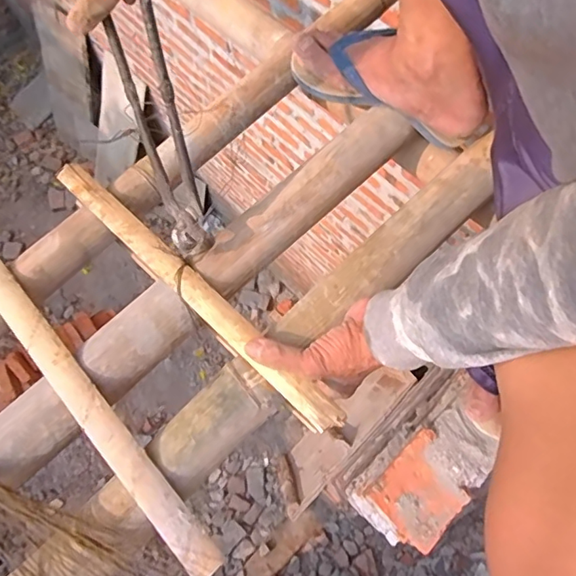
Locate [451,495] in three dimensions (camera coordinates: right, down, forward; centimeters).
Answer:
(17.7, 22.4, 56.5)

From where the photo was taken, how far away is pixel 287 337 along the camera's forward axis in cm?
50.5

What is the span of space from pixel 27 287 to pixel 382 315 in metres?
0.369

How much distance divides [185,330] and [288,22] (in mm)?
1018

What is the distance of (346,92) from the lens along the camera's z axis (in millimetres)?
617

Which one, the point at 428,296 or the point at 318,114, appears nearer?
the point at 428,296

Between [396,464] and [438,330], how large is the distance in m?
0.260

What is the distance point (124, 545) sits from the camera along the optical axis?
1.438ft

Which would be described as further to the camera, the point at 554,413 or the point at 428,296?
the point at 428,296

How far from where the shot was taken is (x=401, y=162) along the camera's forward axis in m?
0.682

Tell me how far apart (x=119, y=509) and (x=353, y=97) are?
0.506m

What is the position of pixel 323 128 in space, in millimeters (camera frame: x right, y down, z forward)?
(104, -475, 1506)

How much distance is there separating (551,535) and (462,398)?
0.359m

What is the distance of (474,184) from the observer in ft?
1.855

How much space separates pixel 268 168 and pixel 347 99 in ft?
4.890

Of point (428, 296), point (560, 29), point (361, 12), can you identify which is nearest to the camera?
point (560, 29)

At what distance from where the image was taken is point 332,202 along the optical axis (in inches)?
22.99

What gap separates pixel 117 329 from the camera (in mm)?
509

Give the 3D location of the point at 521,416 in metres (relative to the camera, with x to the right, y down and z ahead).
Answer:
(0.136, 0.074, 0.300)

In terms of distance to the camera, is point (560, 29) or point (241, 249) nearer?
point (560, 29)

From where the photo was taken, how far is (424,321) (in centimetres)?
38.2

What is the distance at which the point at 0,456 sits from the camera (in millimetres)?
474

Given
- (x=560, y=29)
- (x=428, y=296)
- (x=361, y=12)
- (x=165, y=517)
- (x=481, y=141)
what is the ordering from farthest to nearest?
(x=361, y=12)
(x=481, y=141)
(x=165, y=517)
(x=428, y=296)
(x=560, y=29)
